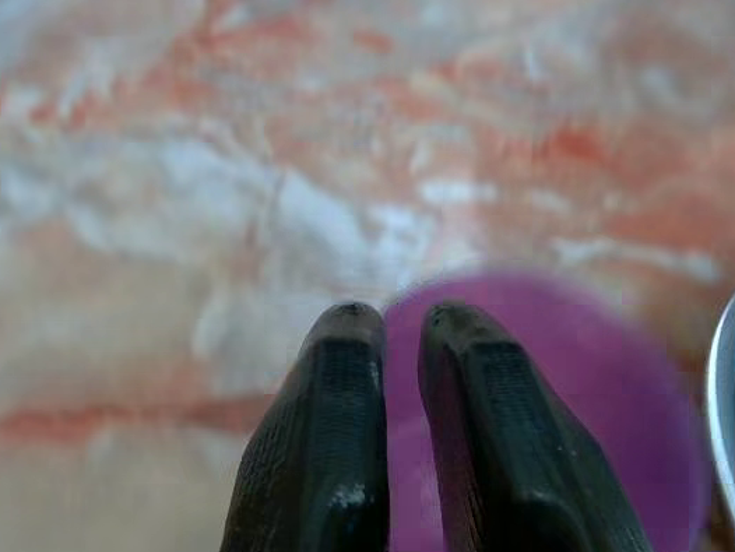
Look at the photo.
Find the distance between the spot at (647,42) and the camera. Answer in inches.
14 in
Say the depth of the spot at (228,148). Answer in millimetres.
267 mm
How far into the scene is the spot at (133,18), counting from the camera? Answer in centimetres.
32 cm
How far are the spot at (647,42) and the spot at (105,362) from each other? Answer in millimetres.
352 mm
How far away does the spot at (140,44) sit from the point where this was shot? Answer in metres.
0.31 m
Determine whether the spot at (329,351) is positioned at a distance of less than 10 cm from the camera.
yes
